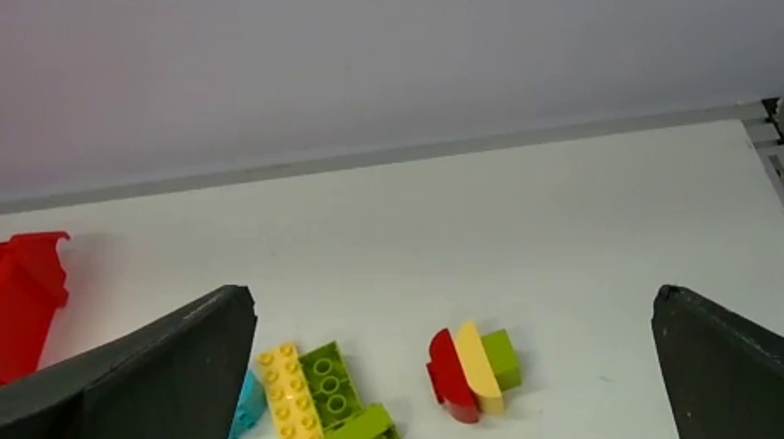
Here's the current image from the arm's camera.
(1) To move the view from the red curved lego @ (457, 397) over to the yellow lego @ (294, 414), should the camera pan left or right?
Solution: left
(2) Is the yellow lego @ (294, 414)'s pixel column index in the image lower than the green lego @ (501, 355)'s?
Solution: yes
